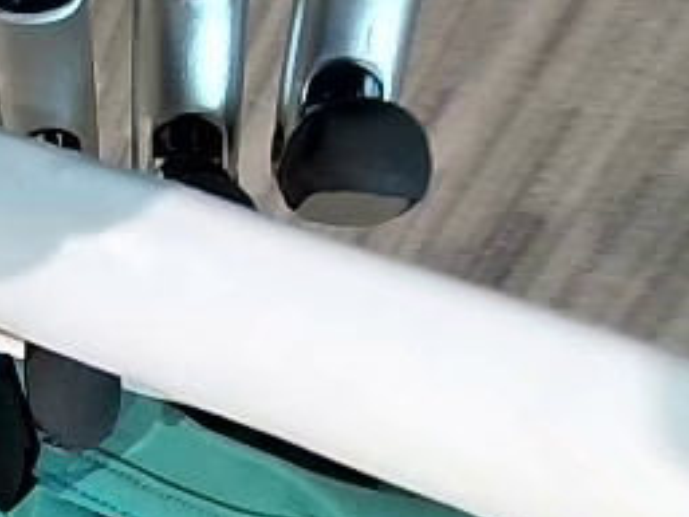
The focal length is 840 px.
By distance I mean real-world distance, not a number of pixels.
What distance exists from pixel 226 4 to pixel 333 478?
0.226 ft

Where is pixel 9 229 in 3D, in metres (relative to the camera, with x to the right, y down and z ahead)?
(-0.035, -0.004, 0.087)

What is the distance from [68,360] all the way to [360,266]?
3.9 cm

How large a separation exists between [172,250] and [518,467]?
0.041 meters

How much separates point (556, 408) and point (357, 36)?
0.055 meters

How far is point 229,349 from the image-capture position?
8.9 cm

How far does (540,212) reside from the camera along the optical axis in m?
0.680

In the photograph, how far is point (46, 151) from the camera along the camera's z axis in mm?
90

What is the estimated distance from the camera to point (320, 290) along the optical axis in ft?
0.299

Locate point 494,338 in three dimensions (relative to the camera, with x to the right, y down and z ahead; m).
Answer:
(0.015, 0.008, 0.094)

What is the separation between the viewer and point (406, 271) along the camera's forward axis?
0.315 feet

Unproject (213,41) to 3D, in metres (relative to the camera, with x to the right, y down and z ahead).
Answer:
(-0.018, -0.030, 0.122)

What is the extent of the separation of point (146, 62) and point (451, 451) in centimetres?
7.3

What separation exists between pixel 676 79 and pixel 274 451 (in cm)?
57.9

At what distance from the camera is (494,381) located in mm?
92

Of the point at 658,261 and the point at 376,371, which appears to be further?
the point at 658,261

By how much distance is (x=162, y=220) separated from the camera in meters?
0.090

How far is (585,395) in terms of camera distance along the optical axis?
3.66 inches

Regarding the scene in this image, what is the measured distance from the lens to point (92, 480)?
135mm
